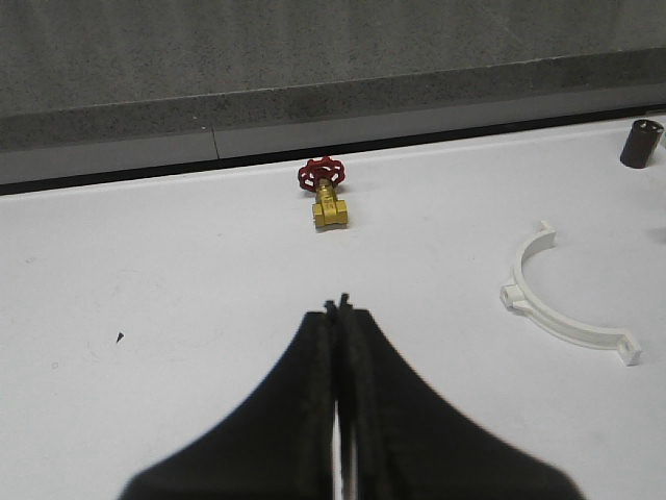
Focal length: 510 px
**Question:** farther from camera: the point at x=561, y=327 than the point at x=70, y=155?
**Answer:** Nope

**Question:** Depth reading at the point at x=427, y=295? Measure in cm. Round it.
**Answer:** 45

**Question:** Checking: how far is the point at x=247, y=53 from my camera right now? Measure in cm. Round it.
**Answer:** 62

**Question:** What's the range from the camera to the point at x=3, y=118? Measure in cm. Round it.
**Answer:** 52

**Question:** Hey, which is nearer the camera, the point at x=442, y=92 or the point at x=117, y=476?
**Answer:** point at x=117, y=476

